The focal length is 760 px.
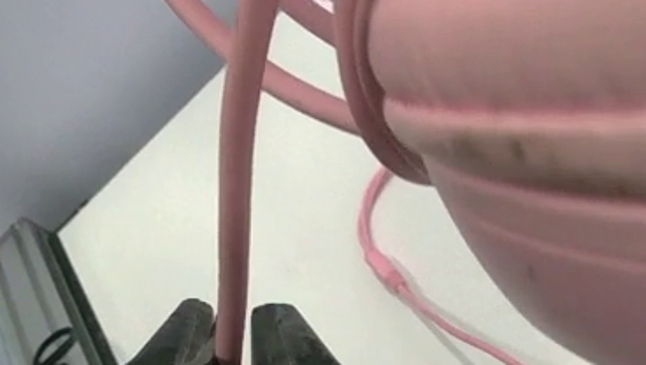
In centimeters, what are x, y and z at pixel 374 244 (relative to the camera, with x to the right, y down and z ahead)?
(3.0, 3.8, 45.9)

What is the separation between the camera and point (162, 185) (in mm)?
596

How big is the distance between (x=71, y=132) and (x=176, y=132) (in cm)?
10.2

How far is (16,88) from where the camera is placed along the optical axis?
23.78 inches

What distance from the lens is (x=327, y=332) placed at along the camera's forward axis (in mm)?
442

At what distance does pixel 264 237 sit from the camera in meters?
0.508

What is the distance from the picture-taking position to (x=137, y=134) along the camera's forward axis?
2.248ft

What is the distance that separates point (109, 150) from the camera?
0.679 meters

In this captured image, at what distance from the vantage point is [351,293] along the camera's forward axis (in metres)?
0.448

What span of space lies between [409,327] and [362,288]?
0.042 m

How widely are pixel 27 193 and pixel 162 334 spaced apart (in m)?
0.588

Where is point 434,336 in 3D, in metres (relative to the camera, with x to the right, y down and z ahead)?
(0.058, 0.082, 0.407)

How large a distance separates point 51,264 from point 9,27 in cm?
19.3

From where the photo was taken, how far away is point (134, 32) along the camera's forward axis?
635 mm

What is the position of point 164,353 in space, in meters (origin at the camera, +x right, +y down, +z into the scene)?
(-0.024, 0.026, 0.111)

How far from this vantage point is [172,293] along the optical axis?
52.3 centimetres
